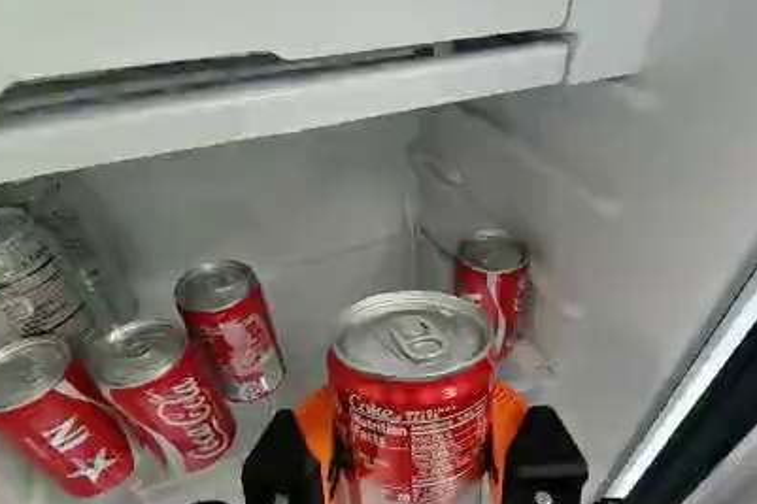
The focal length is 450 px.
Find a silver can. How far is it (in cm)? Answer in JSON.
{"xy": [10, 274], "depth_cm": 25.5}
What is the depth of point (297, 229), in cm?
49.7
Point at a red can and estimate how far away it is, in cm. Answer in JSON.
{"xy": [229, 329], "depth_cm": 29.6}
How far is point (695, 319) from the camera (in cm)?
24.0
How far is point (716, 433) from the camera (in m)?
0.259
